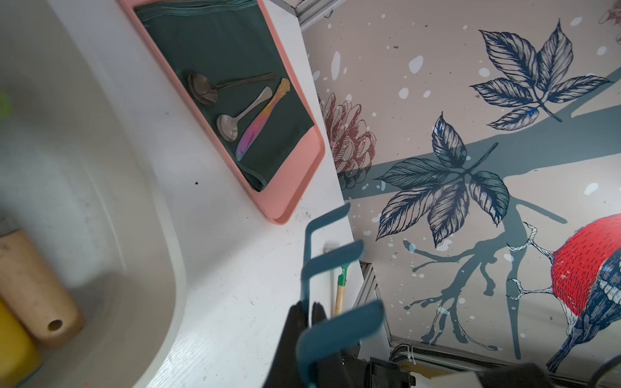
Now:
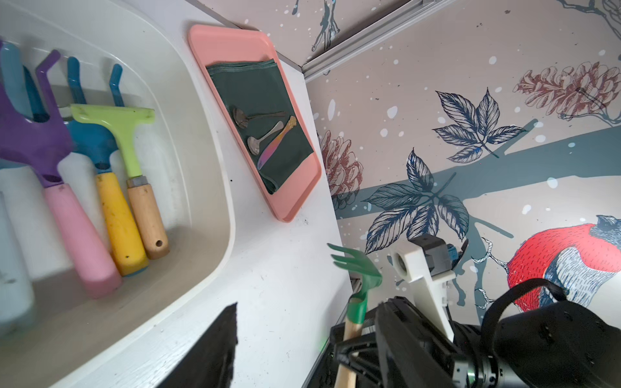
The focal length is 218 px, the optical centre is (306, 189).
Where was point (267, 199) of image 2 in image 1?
[253, 199]
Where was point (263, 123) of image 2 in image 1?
[241, 92]
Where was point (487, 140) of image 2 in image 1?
[548, 97]
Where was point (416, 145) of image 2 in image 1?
[446, 109]
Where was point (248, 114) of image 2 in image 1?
[217, 81]
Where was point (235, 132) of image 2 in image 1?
[196, 111]
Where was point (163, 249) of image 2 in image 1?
[66, 330]
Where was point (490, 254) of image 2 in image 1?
[532, 242]
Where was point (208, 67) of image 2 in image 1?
[138, 8]
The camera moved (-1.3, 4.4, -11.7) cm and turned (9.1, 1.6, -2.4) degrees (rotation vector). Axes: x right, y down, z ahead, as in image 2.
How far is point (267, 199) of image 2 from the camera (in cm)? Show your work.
Match in image 1: (253, 199)
Lens distortion: small
Corrected for the turn = (253, 199) rotated by (-9.1, -1.6, 2.4) degrees = (244, 232)
Parallax in y = 232 - 199 = 33 px
Pixels from centre = 232 - 189 = 43 px
Depth = (focal length · move down - pixels from centre · move ahead) / parallax = (218 · 4.4 - 43 · (-11.7)) / 33 = (959.2 - (-503.1)) / 33 = 1462.3 / 33 = 44.3 cm
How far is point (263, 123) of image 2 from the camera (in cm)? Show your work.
Match in image 1: (241, 92)
Lens distortion: small
Corrected for the turn = (241, 92) rotated by (-9.1, -1.6, 2.4) degrees = (241, 128)
Parallax in x = 241 - 263 = -22 px
Pixels from centre = 241 - 306 = -65 px
Depth = (focal length · move right - pixels from centre · move ahead) / parallax = (218 · (-1.3) - (-65) · (-11.7)) / (-22) = (-283.4 - 760.5) / (-22) = -1043.9 / (-22) = 47.5 cm
